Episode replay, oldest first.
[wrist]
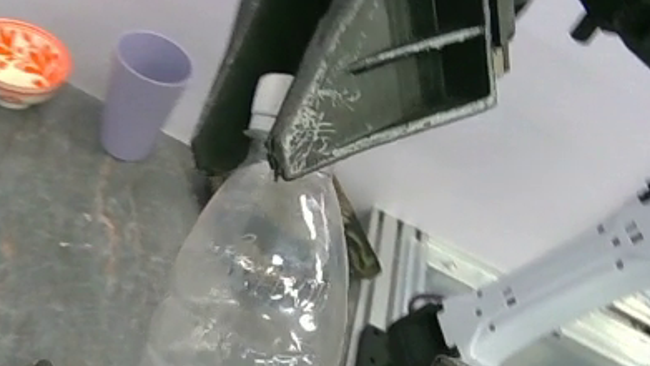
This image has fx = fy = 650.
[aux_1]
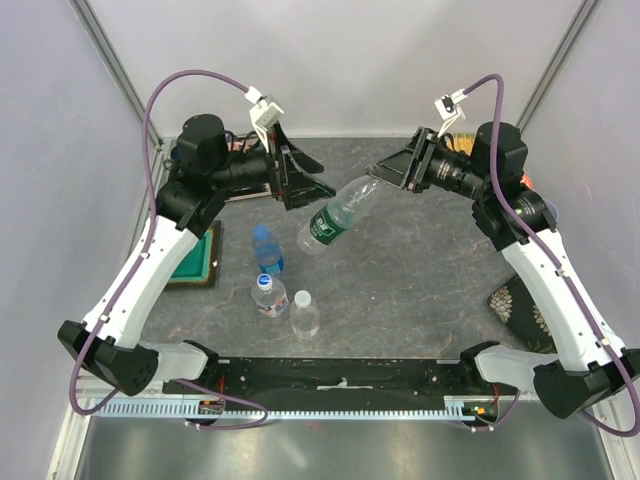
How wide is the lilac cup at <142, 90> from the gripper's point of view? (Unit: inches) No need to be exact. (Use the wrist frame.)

3 inches

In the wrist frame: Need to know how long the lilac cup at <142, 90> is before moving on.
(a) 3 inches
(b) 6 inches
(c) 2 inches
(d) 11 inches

b

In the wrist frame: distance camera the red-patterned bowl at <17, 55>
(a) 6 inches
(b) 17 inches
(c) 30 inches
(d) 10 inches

c

